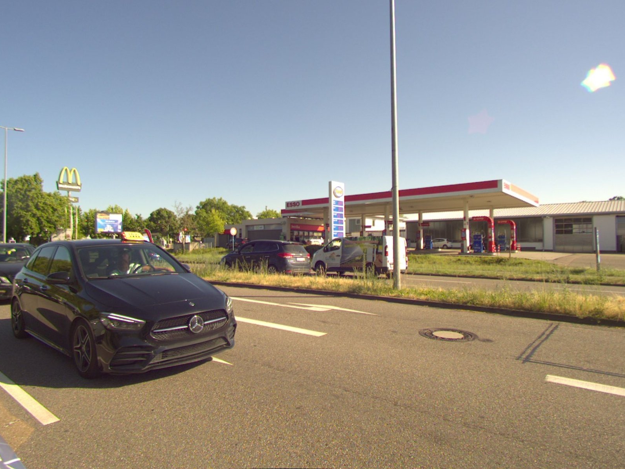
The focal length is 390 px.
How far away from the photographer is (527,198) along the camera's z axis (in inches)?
1557

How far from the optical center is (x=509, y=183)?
3337 cm

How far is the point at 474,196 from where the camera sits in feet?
116

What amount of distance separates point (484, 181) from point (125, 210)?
60410 millimetres

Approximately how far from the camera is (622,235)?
4604 centimetres

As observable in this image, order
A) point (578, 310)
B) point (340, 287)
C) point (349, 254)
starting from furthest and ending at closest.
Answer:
1. point (349, 254)
2. point (340, 287)
3. point (578, 310)

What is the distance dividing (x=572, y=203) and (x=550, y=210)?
5993mm

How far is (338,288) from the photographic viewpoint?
1056 cm

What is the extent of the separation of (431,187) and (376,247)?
1948 cm

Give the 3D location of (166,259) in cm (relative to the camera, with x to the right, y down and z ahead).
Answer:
(-218, 37, 572)

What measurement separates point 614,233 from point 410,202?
25.5 meters

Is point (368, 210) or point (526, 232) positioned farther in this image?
point (526, 232)

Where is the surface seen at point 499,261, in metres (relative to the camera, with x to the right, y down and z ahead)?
(13.12, 1.84, 28.35)

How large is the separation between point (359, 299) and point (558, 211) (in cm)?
5231

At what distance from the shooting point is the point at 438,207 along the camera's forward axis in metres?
44.9

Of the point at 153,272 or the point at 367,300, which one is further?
the point at 367,300

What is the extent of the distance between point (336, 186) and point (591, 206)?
129ft

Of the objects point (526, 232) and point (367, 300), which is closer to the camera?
point (367, 300)

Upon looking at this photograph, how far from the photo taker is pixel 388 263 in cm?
1733

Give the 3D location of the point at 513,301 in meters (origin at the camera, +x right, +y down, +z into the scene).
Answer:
(3.98, 1.29, 8.01)

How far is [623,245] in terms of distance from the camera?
2175 inches

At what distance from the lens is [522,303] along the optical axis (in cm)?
790

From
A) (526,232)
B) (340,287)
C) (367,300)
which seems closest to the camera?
(367,300)
